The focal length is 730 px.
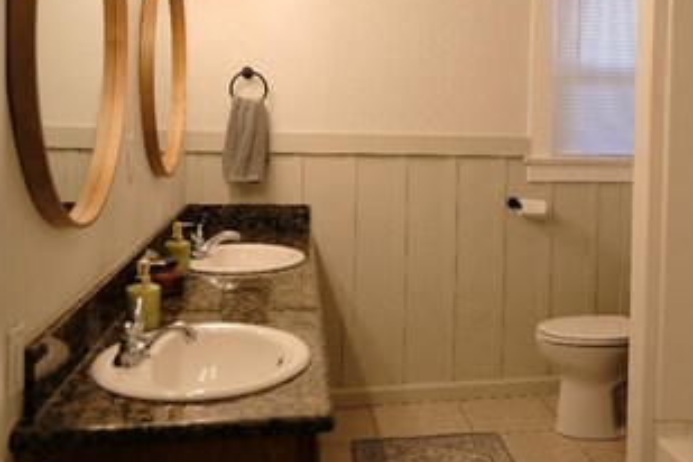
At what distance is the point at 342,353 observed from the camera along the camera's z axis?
3.46 m

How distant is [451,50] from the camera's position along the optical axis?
129 inches

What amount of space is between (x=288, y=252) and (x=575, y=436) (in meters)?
1.42

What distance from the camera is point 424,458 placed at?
2.92m

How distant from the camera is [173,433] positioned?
135 centimetres

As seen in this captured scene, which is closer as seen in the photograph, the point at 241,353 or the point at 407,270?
the point at 241,353

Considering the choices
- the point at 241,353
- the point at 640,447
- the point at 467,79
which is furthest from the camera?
the point at 467,79

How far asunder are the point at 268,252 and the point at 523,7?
5.30 ft

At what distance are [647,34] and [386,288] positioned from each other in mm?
1769

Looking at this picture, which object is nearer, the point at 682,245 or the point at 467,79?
the point at 682,245

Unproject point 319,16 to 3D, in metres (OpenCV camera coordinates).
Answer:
(-0.11, -0.96, 3.25)

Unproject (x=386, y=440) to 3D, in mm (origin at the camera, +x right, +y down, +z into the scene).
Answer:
(185, 841, 3099)

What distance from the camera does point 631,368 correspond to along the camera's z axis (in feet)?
7.37

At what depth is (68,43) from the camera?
164 centimetres

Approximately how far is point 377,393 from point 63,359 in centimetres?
207

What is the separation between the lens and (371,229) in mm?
3381

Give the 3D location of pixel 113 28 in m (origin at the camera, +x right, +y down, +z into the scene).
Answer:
(-0.58, -0.52, 1.95)

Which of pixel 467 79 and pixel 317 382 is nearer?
pixel 317 382

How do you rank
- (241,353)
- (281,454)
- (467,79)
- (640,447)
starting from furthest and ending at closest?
(467,79) → (640,447) → (241,353) → (281,454)

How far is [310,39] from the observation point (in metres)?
3.26

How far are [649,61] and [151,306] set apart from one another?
1537 mm

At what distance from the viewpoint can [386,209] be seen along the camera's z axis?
337cm

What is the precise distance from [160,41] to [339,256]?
4.06 ft
